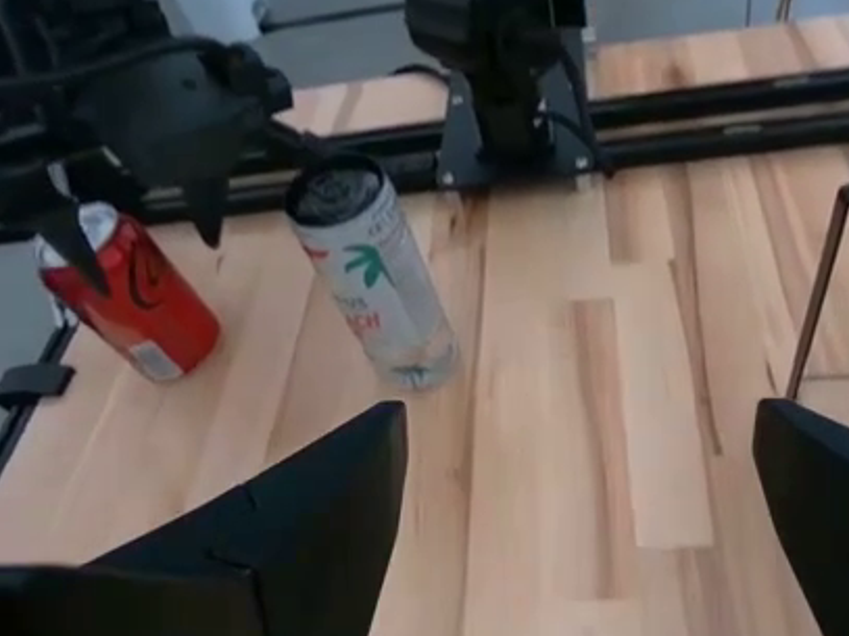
Looking at this photo, what's the depth of the red can at [151, 318] (millimetres)?
=> 443
So is the red can at [151, 318] left of the fingers, or right of them?
=> left
